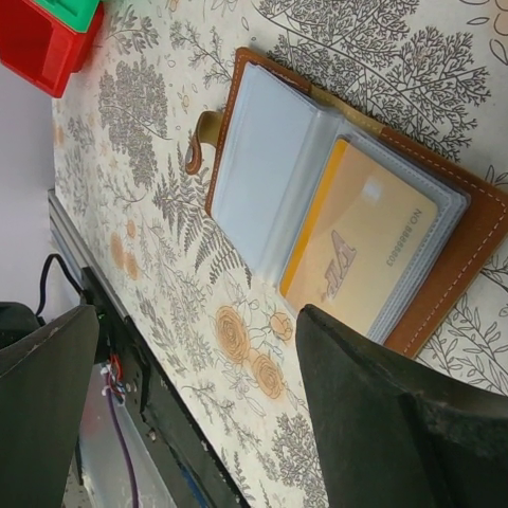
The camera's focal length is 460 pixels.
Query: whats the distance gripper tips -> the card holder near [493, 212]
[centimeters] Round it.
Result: about 10 centimeters
